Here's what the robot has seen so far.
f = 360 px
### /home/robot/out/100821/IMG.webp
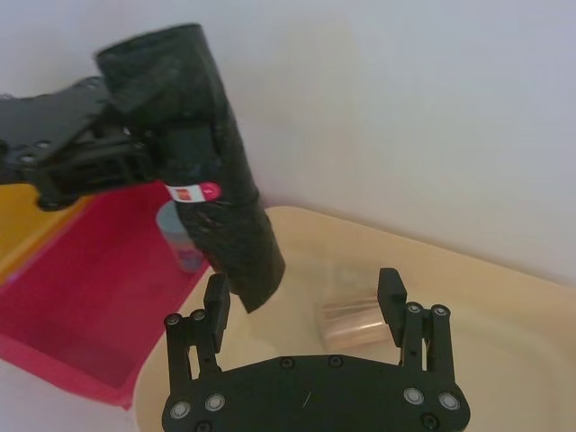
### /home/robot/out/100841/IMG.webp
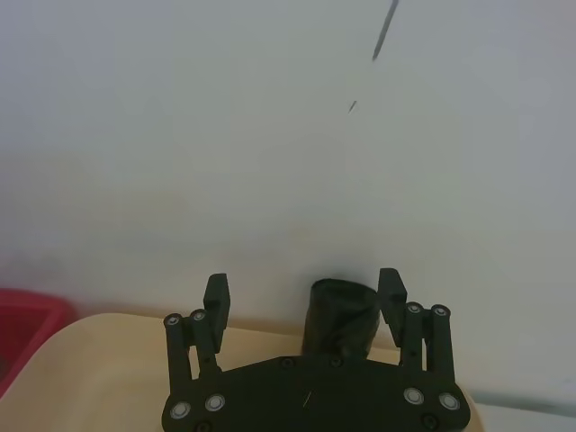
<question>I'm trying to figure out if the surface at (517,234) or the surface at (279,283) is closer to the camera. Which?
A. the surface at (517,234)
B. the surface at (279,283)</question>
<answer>A.</answer>
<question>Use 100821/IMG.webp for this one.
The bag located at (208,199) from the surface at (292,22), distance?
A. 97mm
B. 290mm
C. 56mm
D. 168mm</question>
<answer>D.</answer>
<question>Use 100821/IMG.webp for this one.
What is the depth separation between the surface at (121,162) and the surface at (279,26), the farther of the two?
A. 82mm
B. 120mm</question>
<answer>B.</answer>
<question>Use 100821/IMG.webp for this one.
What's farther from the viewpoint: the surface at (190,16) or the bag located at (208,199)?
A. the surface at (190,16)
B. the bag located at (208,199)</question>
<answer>A.</answer>
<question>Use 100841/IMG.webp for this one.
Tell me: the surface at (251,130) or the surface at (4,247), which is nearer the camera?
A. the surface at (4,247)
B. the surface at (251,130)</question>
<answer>B.</answer>
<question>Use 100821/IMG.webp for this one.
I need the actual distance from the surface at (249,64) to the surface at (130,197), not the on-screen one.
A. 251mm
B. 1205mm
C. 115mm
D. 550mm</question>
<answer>A.</answer>
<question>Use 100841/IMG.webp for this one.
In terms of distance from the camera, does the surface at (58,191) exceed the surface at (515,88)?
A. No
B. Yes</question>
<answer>B.</answer>
